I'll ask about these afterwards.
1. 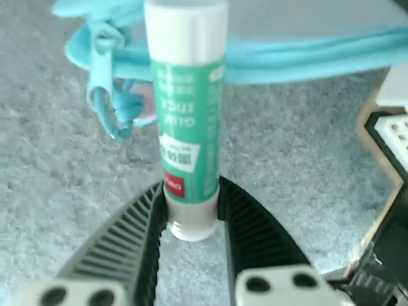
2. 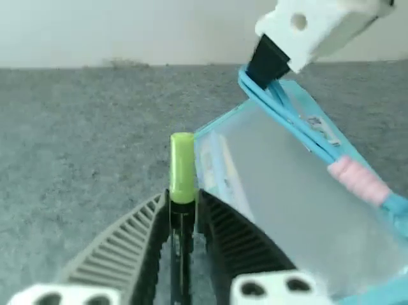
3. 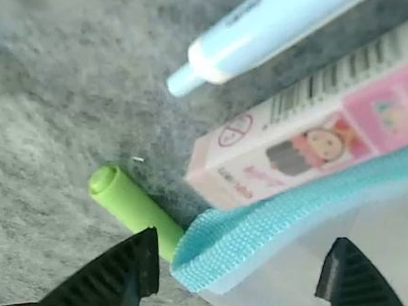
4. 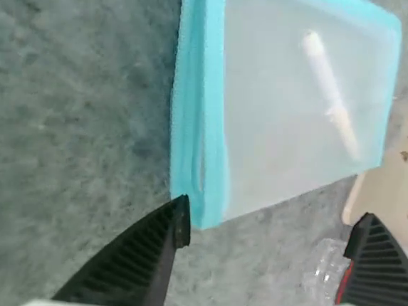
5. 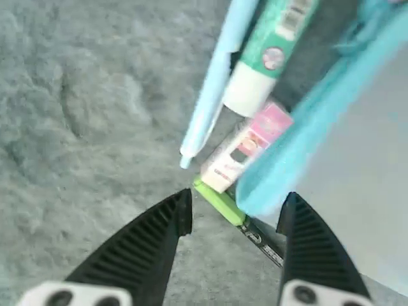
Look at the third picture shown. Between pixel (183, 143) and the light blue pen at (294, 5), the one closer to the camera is the light blue pen at (294, 5).
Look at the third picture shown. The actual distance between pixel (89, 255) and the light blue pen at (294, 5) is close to five inches.
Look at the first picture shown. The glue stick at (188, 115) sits three inches from the camera.
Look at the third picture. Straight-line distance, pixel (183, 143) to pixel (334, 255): two inches.
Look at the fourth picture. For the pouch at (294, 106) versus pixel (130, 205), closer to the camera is pixel (130, 205).
